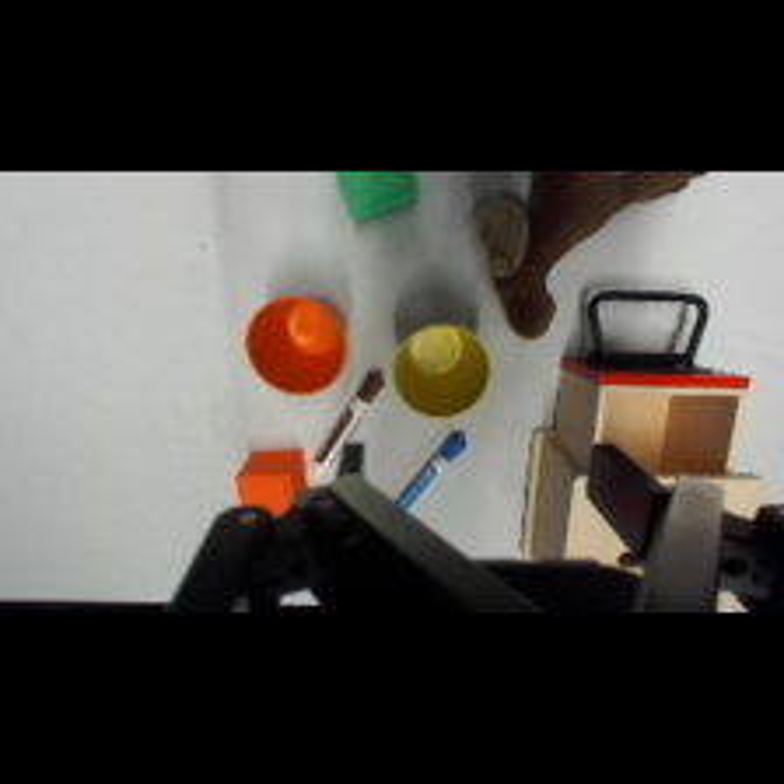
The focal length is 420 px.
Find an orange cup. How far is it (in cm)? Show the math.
Location: (299, 348)
Endpoints: (246, 346), (344, 346)
Size in the image = 344 - 246 = 98 px
True size ~ 9.0 cm
Distance from the camera = focal length * true size / size in the image = 420 * 9.0 / 98 = 38.6 cm
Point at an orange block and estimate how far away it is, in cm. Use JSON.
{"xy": [267, 481], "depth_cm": 41.2}
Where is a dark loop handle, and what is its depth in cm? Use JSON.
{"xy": [600, 358], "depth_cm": 36.9}
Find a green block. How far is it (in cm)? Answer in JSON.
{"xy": [369, 194], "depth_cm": 32.4}
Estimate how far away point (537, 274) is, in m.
0.34
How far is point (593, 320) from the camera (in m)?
0.37
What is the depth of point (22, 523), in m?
0.50
